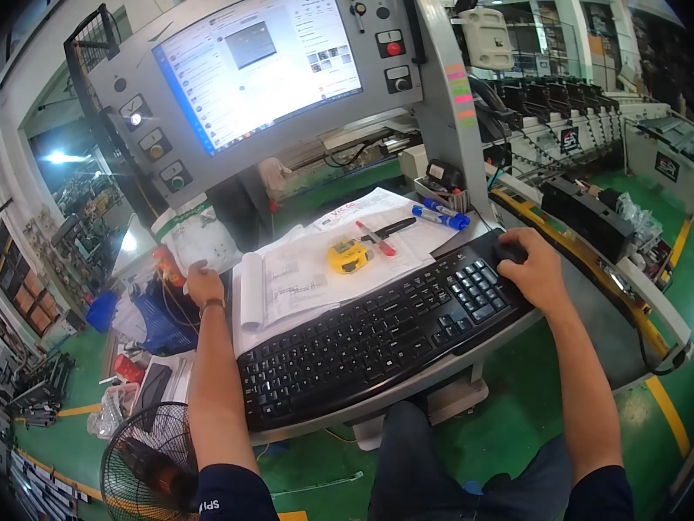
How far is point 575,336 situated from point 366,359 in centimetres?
29.2

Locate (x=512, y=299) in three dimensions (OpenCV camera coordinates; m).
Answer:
(0.243, 0.057, 0.337)

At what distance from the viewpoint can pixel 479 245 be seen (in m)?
0.44

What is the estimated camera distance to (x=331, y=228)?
2.002 feet

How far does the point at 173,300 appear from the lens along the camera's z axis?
2.517ft

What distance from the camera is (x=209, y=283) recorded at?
50.9 centimetres

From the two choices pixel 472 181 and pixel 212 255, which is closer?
pixel 472 181

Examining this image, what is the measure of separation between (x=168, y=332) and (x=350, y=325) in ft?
2.89

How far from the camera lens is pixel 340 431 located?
1.23 m

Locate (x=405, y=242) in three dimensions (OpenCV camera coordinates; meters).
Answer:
(0.108, -0.034, 0.487)

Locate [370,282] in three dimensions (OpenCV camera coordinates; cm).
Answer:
(3.9, 3.6, 43.6)

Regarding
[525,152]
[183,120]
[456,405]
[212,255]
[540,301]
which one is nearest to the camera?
[540,301]

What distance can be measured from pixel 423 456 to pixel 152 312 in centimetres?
99.5

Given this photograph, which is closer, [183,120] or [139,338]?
[183,120]

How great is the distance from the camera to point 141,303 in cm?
76.0

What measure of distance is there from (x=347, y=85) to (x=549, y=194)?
0.91 metres

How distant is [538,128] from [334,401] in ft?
8.36

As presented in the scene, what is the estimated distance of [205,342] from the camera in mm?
402

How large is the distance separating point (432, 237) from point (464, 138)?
22.8 centimetres

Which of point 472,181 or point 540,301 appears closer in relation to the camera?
point 540,301

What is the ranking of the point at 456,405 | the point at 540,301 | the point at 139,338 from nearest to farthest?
the point at 540,301
the point at 139,338
the point at 456,405

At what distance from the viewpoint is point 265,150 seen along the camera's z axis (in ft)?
1.63

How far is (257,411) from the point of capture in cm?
33.2
